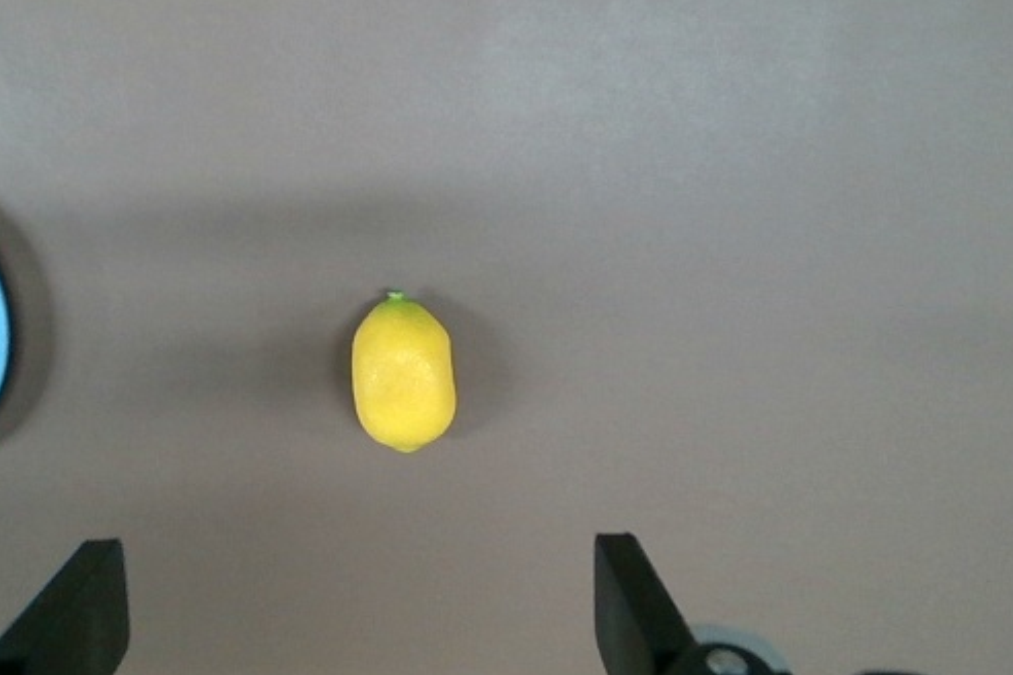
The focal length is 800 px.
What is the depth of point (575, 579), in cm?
50.5
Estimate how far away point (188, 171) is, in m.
0.487
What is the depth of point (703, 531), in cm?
49.5
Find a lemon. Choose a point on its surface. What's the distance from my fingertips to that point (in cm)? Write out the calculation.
Where the fingertips would meet: pixel (362, 546), depth ≈ 16.4 cm
Lemon: pixel (402, 381), depth ≈ 43.7 cm
Forward = object depth - fingertip depth = 43.7 - 16.4 = 27.3 cm
Right of the fingertips ≈ 0.4 cm
Down from the fingertips ≈ 0.9 cm
Straight-line distance = sqrt(forward^2 + right^2 + down^2) = sqrt(27.3^2 + 0.4^2 + 0.9^2) = 27.3 cm
